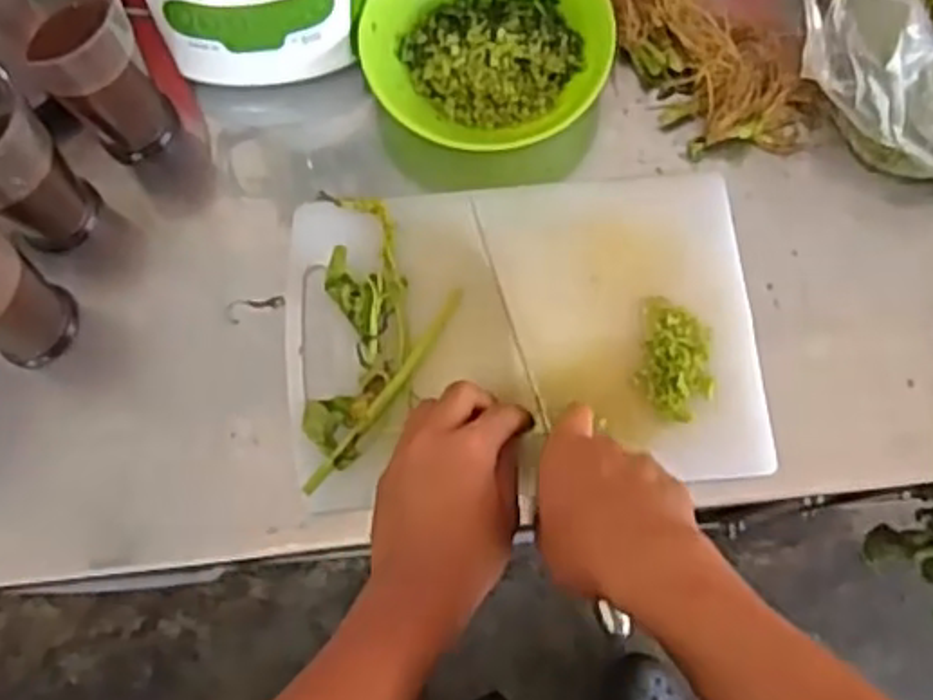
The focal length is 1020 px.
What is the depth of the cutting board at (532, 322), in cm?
66.9
